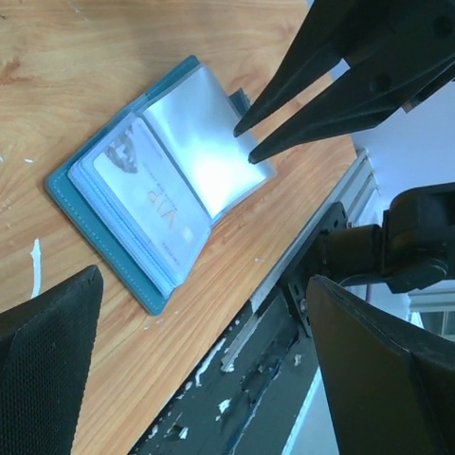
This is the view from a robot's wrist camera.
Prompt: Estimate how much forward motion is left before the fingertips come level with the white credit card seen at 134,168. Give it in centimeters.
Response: 9.8 centimeters

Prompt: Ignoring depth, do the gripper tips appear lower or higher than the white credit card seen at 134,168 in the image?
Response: Lower

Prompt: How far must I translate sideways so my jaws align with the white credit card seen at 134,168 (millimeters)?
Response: Left 43 millimeters

